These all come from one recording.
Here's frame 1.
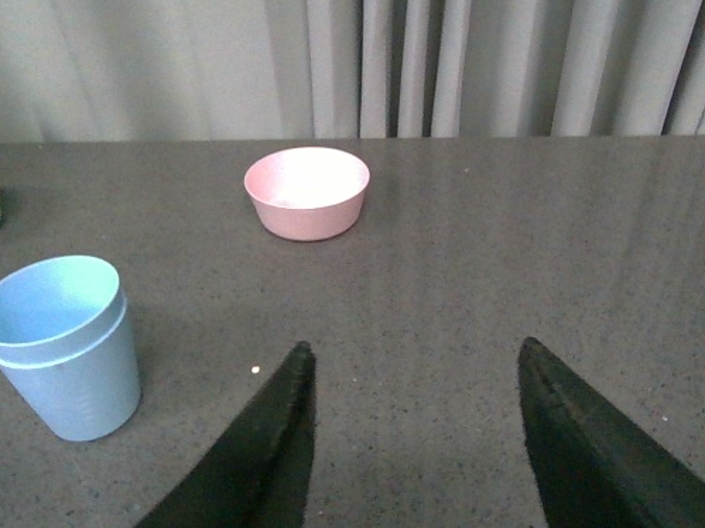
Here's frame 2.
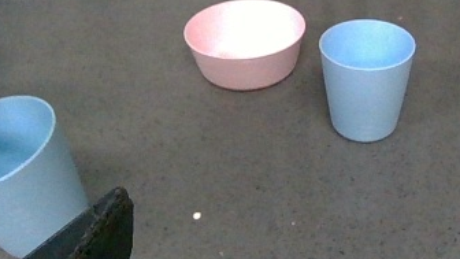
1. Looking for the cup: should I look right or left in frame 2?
right
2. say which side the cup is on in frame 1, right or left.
left
